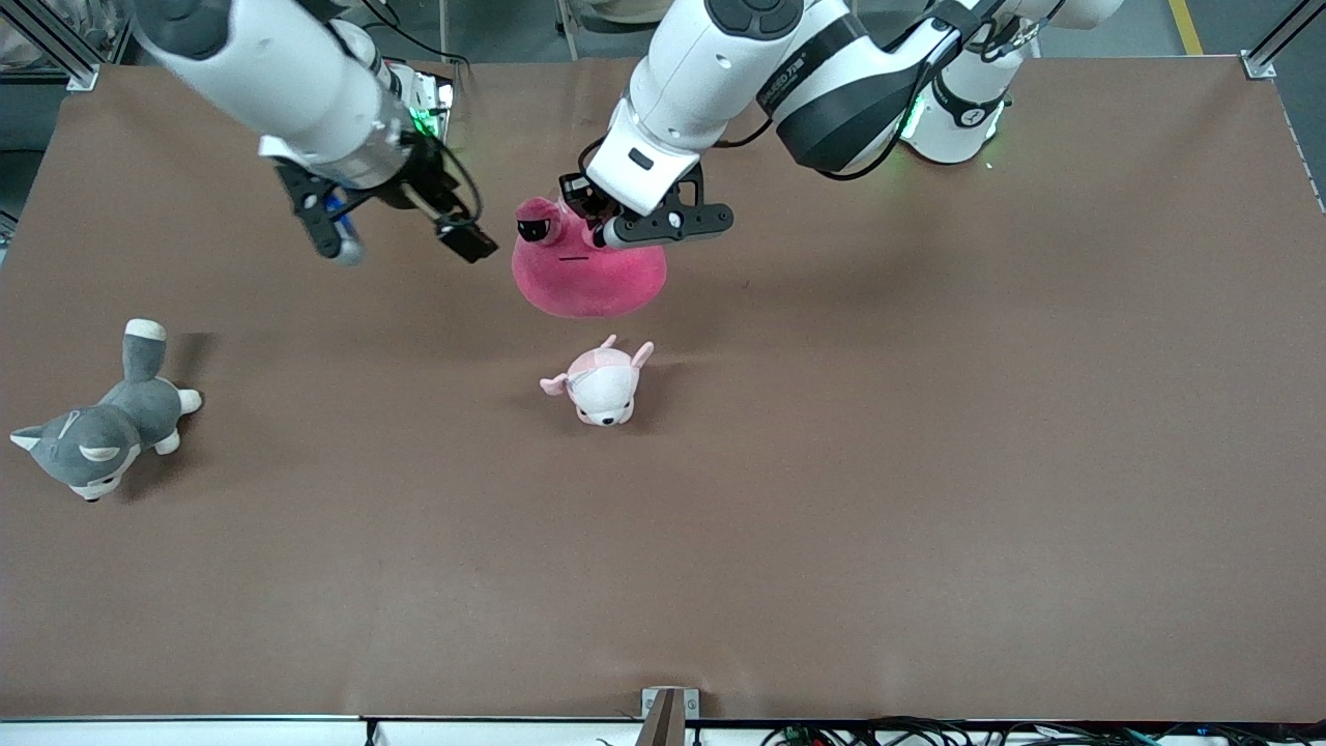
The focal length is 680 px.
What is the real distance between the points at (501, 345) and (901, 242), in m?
0.726
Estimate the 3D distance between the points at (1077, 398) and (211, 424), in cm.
141.6
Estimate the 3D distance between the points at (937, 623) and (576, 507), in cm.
56.0
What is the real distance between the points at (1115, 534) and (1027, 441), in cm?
17.8
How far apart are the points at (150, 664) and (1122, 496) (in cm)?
147.3
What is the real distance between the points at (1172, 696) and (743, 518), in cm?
63.4
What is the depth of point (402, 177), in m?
0.580
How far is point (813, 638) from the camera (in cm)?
99.0
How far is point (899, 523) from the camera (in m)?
1.043
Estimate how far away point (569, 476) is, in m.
1.083
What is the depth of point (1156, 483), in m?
1.059
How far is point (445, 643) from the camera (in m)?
0.999
